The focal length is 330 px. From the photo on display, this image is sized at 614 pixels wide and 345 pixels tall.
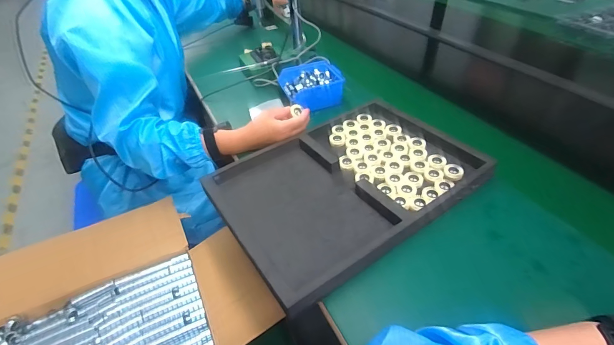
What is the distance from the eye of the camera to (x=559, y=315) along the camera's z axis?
0.406 metres

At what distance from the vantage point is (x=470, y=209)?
51.4 centimetres

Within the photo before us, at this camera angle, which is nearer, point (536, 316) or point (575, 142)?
point (536, 316)

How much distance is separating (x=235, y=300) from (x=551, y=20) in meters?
1.099

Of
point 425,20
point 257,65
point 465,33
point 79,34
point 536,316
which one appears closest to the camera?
point 536,316

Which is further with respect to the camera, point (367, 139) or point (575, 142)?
point (575, 142)

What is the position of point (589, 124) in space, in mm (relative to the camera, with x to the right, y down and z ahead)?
(812, -139, 959)

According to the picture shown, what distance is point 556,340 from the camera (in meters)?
0.339

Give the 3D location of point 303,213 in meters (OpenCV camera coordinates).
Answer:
(-0.006, 0.066, 0.527)

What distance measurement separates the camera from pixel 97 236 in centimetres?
63.8

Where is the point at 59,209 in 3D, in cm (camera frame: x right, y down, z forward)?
(-118.9, 17.9, 159.7)

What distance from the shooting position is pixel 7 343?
53.8cm

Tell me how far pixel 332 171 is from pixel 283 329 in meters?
0.310

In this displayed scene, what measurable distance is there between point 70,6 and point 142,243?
441 mm

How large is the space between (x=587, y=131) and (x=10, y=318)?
1423 mm

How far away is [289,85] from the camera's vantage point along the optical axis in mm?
761

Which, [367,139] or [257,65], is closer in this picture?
[367,139]

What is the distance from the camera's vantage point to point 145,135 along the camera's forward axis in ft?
1.978

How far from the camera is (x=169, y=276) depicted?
603mm

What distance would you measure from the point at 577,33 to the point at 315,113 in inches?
29.27

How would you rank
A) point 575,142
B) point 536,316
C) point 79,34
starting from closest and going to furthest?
point 536,316 < point 79,34 < point 575,142

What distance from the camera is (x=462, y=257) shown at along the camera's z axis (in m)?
0.465

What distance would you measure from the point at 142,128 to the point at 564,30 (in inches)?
42.89
